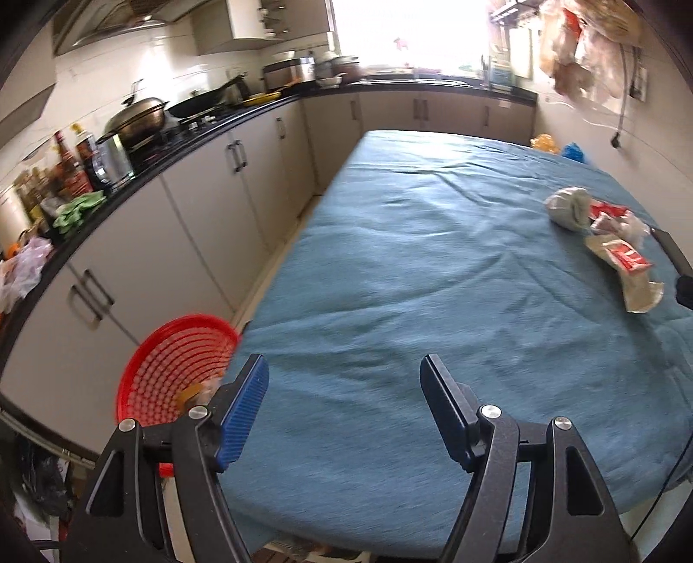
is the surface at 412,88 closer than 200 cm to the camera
yes

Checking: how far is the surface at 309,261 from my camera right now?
24.2 cm

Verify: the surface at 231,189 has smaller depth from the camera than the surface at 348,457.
no

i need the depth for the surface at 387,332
18.3 cm

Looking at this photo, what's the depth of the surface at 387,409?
14.7 cm

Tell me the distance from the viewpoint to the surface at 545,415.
12.1 cm

